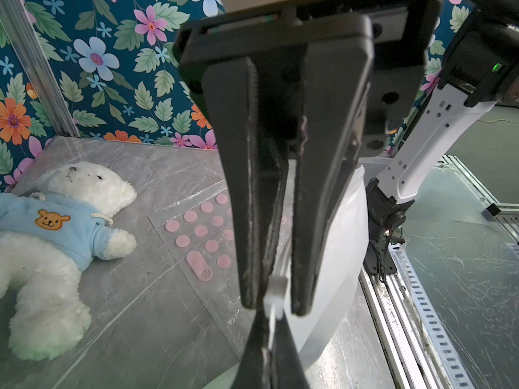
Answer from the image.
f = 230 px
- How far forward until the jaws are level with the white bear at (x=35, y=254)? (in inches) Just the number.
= 7
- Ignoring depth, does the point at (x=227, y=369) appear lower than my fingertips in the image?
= yes
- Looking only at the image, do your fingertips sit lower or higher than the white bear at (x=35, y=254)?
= lower
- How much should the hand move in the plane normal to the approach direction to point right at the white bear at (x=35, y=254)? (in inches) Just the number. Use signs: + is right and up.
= [-13, -5]
